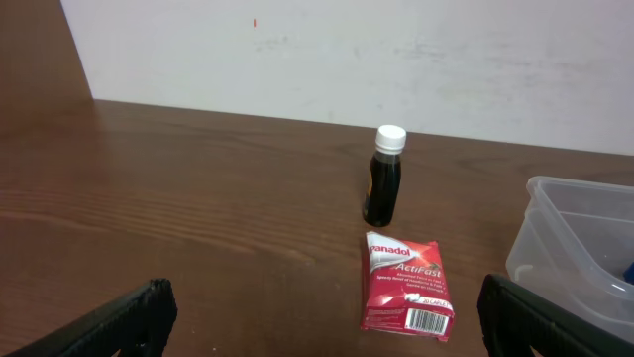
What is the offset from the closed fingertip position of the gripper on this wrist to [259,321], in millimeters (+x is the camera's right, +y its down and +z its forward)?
(-49, 84, 169)

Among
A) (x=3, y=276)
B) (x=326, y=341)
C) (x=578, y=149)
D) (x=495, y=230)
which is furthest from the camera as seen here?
(x=578, y=149)

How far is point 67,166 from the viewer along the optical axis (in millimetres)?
448

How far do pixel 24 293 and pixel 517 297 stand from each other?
371 millimetres

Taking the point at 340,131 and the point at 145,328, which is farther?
the point at 340,131

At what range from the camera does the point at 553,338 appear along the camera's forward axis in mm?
60

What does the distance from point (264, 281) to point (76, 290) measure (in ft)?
0.536

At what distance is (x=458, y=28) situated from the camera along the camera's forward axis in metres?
0.483

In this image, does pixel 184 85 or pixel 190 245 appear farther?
pixel 184 85

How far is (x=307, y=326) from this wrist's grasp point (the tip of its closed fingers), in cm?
18.9

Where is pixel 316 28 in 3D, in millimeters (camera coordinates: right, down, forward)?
(-5, -243, 516)

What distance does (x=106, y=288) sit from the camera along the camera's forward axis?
28.4 centimetres

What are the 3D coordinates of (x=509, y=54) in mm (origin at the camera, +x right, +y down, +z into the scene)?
(292, -193, 490)

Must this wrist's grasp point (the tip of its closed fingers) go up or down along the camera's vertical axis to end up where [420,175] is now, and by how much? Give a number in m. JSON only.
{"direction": "up", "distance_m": 0.040}

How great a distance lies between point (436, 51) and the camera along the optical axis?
50.5cm

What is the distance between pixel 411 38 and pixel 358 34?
0.275 feet

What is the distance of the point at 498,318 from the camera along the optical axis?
7.4 cm

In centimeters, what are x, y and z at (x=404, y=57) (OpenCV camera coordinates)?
(13.7, -19.8, 51.8)

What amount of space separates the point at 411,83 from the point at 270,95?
0.250 meters

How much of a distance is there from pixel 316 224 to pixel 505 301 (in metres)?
0.300

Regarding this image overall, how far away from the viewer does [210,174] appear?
0.448 metres

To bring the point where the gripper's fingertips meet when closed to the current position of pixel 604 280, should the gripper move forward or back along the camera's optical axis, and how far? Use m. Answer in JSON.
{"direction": "forward", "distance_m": 0.101}

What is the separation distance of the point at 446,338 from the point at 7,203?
0.493 metres

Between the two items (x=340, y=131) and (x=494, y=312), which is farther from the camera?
(x=340, y=131)

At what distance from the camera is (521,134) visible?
55.3 centimetres

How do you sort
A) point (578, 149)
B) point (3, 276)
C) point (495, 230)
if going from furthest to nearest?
point (578, 149)
point (495, 230)
point (3, 276)

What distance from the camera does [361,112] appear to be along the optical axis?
22.82 inches
